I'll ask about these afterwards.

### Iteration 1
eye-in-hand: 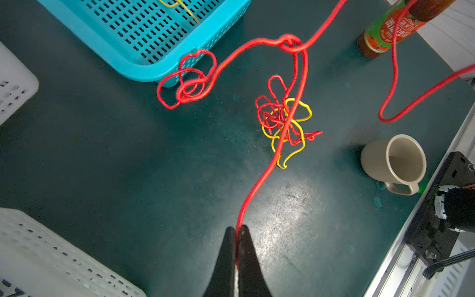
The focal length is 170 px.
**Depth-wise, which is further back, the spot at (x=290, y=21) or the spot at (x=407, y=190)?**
The spot at (x=290, y=21).

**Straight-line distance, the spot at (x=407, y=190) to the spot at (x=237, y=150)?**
258 millimetres.


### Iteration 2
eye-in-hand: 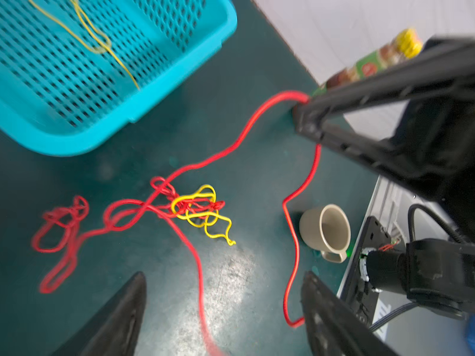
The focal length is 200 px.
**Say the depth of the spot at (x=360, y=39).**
434 millimetres.

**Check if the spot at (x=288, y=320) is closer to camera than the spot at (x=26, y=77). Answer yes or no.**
No.

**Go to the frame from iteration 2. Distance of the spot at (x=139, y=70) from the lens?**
271 millimetres.

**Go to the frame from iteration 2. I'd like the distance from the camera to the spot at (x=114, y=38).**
262 millimetres.

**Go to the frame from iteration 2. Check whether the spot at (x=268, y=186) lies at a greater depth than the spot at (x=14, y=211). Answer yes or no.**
Yes.

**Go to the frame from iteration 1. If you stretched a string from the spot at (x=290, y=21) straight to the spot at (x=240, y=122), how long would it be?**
205 millimetres.

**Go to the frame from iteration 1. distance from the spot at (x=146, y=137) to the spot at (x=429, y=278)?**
445 millimetres.

